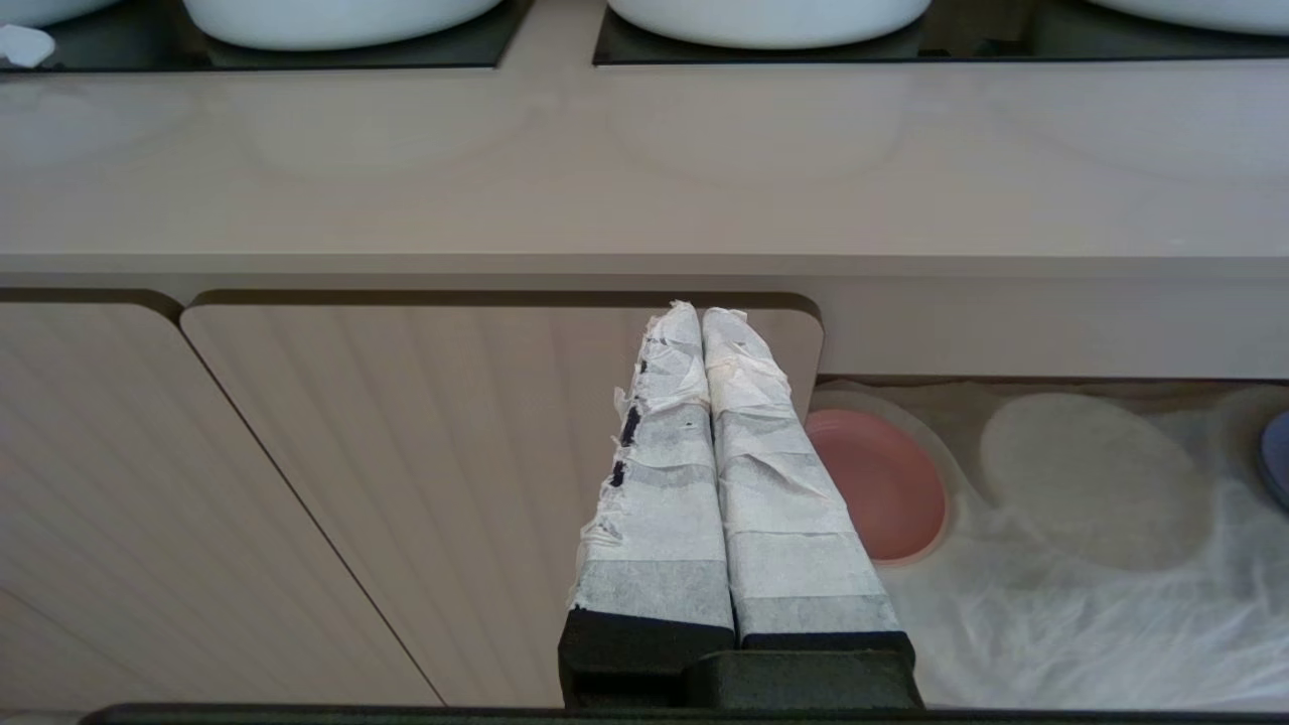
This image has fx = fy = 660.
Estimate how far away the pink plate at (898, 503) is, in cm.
72.6
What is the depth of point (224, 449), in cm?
48.7
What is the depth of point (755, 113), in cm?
47.2
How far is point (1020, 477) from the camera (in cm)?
73.9
